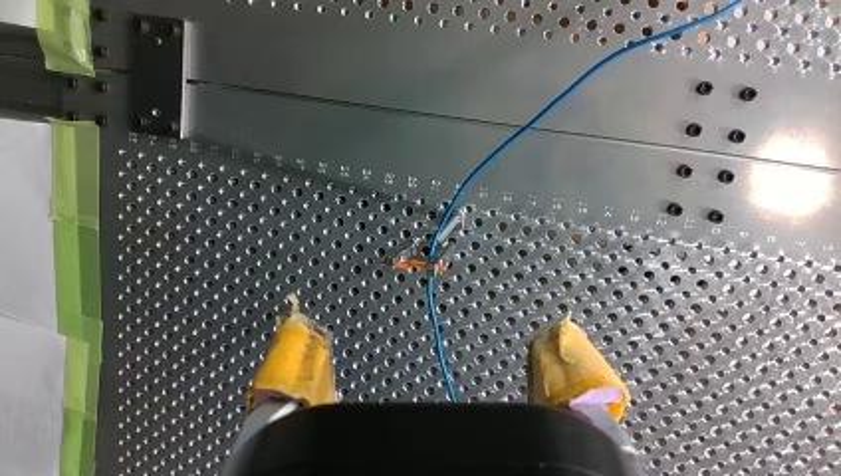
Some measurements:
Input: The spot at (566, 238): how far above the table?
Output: 0.0 cm.
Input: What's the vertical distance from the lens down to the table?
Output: 48.6 cm.
